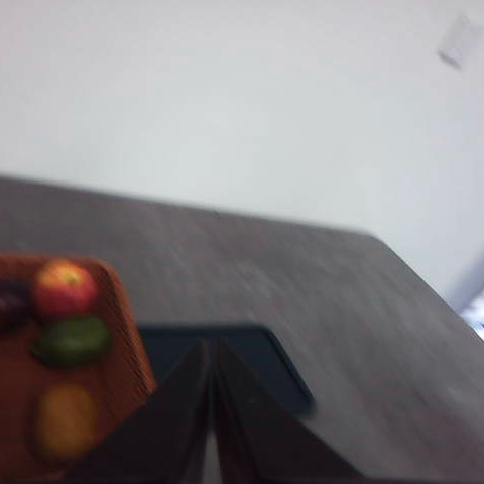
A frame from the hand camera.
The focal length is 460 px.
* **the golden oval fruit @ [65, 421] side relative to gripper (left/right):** left
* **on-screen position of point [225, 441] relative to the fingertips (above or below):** below
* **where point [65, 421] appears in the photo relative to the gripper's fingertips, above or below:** below
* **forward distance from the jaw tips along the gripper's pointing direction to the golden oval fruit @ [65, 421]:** 0.224 meters
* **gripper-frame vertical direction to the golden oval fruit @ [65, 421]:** down
